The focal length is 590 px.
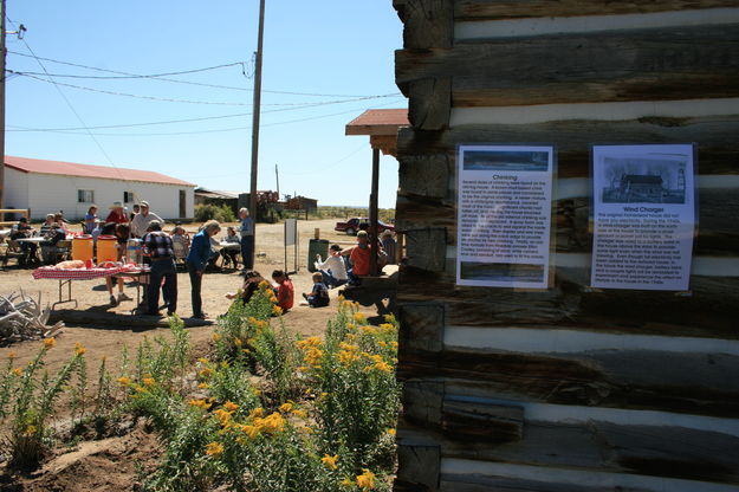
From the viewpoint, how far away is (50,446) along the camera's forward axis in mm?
4309

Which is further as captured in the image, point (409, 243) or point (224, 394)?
point (224, 394)

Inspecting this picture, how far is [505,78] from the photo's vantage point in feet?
7.93

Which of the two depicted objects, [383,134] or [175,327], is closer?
[175,327]

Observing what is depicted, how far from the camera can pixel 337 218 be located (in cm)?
6519

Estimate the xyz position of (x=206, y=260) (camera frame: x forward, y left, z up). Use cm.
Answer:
(928, 258, -23)

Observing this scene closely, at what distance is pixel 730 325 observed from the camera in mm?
2260

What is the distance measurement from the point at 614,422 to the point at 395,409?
2117mm

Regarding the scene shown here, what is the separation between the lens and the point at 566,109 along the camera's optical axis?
239 centimetres

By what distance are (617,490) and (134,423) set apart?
3.85 metres

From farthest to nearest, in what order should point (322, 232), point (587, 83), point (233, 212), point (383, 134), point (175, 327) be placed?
point (233, 212) → point (322, 232) → point (383, 134) → point (175, 327) → point (587, 83)

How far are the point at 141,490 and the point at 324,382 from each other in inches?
51.3

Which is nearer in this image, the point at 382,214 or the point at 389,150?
the point at 389,150

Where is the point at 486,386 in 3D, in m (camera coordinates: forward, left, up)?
(2.44, -0.49, -0.58)

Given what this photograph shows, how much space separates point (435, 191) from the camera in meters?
2.46

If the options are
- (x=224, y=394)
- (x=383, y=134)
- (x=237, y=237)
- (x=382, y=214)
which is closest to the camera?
(x=224, y=394)

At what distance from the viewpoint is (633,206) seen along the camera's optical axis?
2.30 meters

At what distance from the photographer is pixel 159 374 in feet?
16.3

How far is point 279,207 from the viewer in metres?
51.4

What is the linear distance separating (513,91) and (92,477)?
3667 mm

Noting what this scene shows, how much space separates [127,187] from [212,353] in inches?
1497

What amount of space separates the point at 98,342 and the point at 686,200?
24.6ft

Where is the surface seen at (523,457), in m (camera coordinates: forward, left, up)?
(2.40, -0.63, -0.86)
